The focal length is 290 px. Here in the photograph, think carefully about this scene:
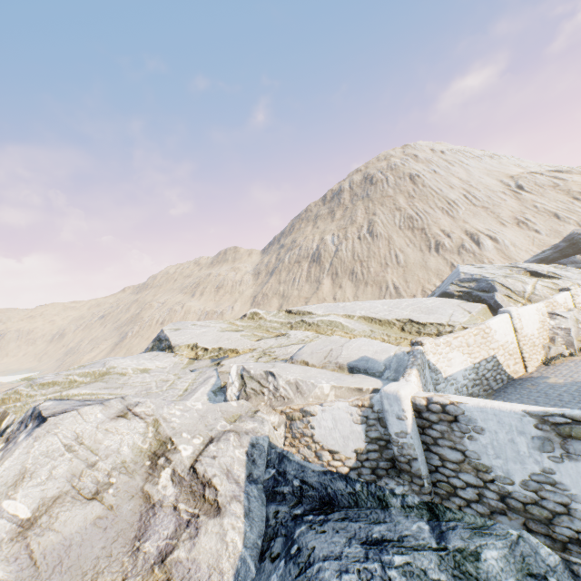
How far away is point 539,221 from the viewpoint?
4947 centimetres

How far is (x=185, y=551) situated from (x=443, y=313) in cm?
1784

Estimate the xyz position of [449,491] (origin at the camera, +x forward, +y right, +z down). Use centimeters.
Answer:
(638, 350, 442)

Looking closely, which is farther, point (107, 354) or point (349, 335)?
point (107, 354)

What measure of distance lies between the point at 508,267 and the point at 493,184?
5201cm

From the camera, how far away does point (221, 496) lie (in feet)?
18.0

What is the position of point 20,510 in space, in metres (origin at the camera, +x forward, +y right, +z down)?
(4.75, -4.42, 3.60)

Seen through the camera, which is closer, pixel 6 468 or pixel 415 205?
pixel 6 468

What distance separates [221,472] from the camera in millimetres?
5914

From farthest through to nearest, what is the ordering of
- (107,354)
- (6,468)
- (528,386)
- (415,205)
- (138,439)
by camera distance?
(107,354)
(415,205)
(528,386)
(138,439)
(6,468)

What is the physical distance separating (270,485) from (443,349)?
9539 millimetres

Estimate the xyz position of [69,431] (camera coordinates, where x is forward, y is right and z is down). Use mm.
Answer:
(5910, -4497, 2872)

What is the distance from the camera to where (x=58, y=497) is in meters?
5.07

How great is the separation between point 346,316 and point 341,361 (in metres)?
7.32

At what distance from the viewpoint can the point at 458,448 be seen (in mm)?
6121

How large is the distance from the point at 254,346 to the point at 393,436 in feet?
30.9

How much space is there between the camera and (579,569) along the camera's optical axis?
4.36 meters

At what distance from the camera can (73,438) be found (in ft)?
19.2

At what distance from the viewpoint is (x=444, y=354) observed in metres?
12.4

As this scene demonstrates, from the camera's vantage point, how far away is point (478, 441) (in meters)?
5.81

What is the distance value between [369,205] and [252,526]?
7613cm

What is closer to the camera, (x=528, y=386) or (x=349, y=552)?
(x=349, y=552)

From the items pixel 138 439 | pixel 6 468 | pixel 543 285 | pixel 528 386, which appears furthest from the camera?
pixel 543 285
